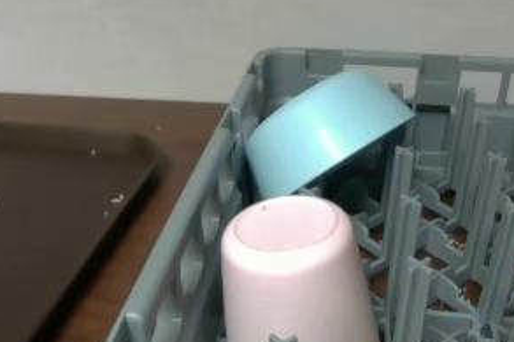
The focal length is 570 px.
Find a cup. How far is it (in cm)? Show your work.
Pixel: (295, 286)
Edge pixels: (227, 326), (367, 297)
Apparent span = sqrt((367 - 227)^2 + (326 - 297)^2) = 143 px
Actual span ≈ 6.1 cm
Depth = focal length * actual span / apparent span = 570 * 6.1 / 143 = 24.3 cm
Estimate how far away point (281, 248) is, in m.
0.23
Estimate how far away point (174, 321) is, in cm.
23.9
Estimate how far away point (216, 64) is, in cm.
59.6
